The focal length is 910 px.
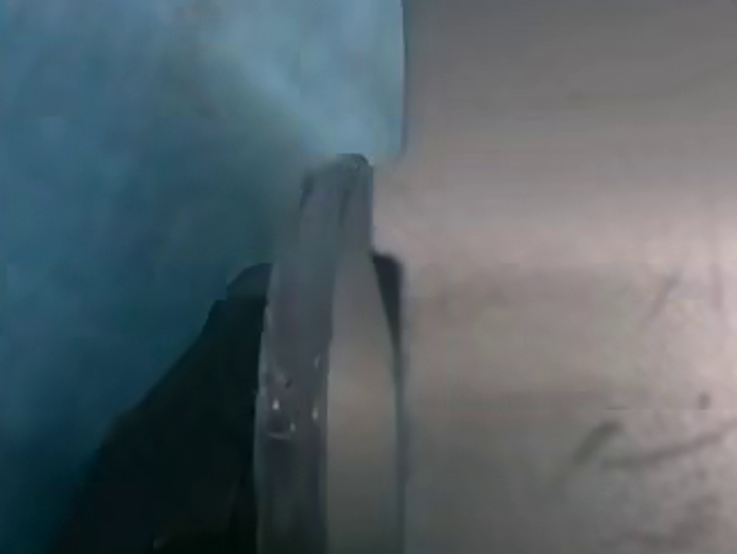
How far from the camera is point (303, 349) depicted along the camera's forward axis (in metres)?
0.067

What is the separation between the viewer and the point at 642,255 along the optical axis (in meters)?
0.062

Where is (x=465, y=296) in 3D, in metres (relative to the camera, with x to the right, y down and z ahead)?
(0.007, 0.001, 0.062)

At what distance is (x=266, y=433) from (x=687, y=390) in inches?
1.17

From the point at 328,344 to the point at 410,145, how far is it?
0.016 meters

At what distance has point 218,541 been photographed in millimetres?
66

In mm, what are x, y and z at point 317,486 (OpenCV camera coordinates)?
(-3, 15, 64)

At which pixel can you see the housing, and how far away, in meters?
[632, 365], 0.060 meters

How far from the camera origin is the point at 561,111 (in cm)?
6.6

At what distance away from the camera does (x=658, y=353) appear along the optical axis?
6.0 centimetres

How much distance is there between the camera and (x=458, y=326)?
0.062 metres

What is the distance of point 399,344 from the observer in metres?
0.062

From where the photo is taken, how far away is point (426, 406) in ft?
0.198

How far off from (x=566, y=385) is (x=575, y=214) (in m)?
0.012
